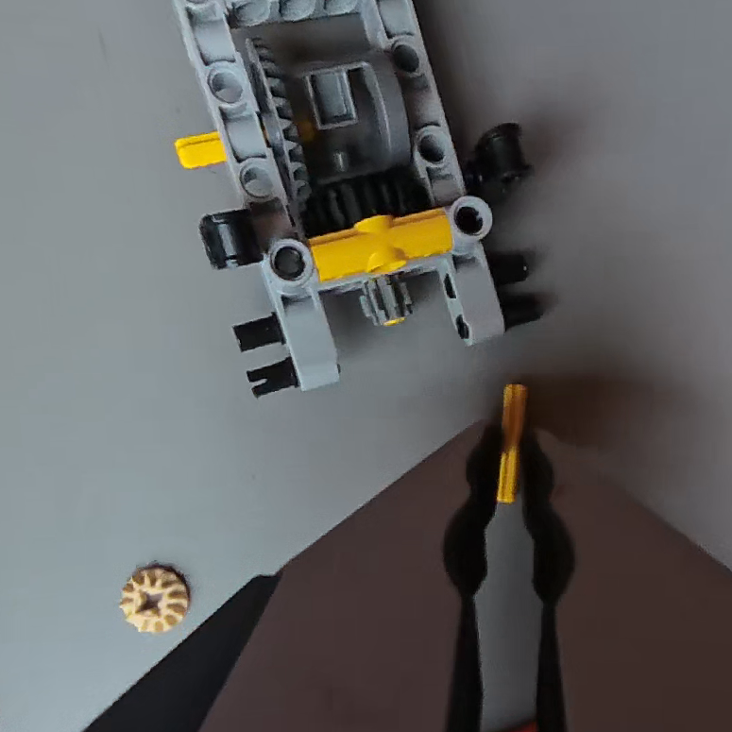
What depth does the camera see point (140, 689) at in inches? 3.2 in
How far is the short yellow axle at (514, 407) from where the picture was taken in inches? 5.6 in
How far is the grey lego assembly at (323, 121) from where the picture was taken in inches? 5.8 in
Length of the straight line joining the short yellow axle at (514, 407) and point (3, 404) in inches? 3.9 in
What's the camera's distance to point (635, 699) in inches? 2.7 in
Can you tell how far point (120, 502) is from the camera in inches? 6.3 in
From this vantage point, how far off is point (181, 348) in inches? 6.4 in
